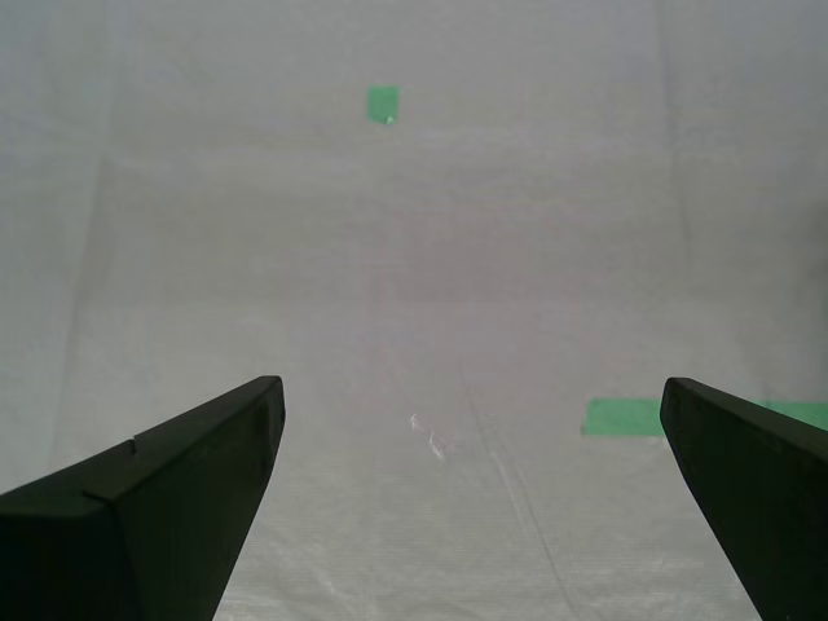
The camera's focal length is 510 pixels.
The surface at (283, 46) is 0 cm above the table.
